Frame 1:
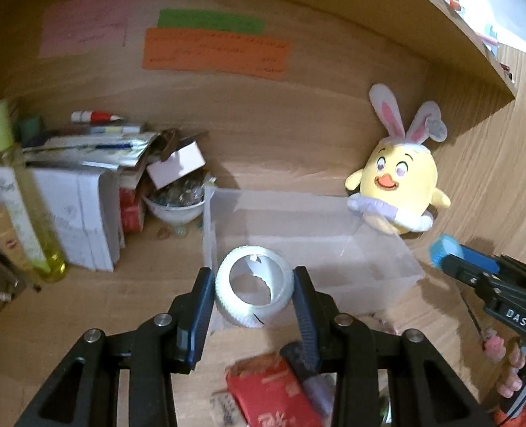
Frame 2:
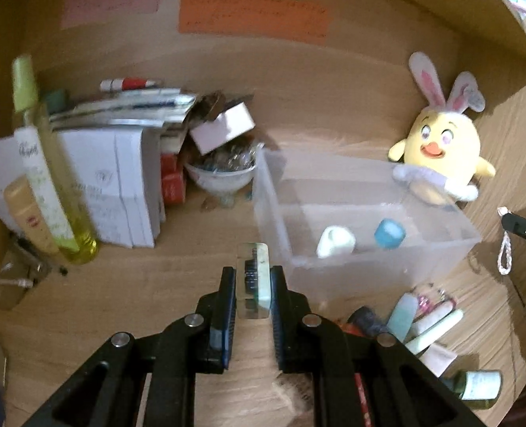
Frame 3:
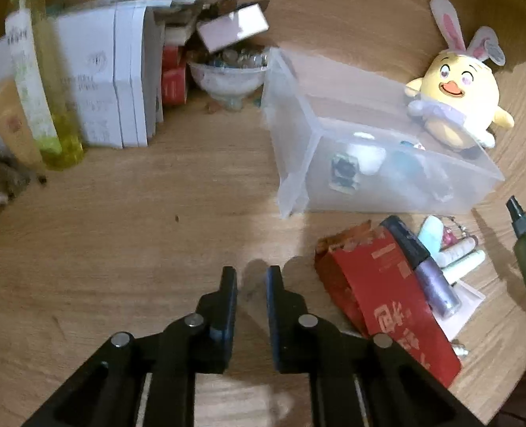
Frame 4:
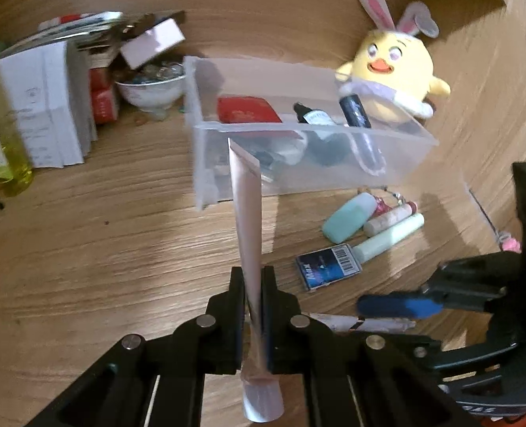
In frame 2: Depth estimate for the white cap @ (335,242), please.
Roughly 24.5 centimeters
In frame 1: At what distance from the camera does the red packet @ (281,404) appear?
Roughly 15.4 centimeters
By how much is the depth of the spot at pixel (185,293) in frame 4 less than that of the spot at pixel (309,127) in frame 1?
25.1 centimeters
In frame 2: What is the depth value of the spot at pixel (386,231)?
Roughly 27.4 centimeters
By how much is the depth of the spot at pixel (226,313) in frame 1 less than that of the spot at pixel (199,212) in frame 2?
19.3 centimeters
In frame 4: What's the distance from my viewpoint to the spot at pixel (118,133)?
Roughly 23.6 centimeters
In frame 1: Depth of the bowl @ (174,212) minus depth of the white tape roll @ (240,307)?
Roughly 19.4 centimeters
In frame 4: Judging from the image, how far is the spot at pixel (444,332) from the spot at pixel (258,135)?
Roughly 22.5 centimeters
